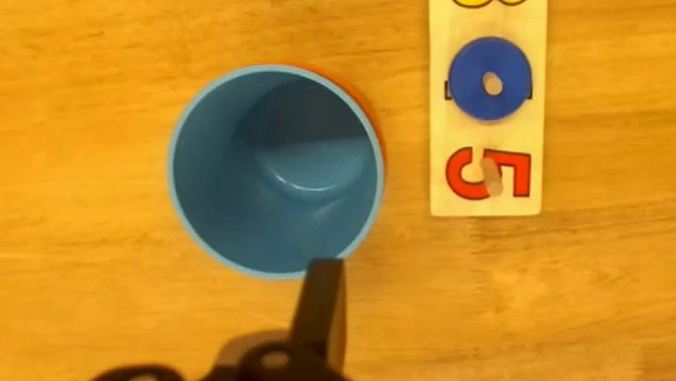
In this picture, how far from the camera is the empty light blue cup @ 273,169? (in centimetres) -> 37.9 centimetres.
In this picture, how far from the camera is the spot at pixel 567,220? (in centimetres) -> 36.4 centimetres.
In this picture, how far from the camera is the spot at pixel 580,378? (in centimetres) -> 38.3 centimetres.
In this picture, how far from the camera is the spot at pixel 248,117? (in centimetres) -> 36.7 centimetres.
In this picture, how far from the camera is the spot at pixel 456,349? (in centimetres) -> 38.8 centimetres.
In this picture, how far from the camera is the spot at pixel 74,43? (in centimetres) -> 38.1 centimetres.
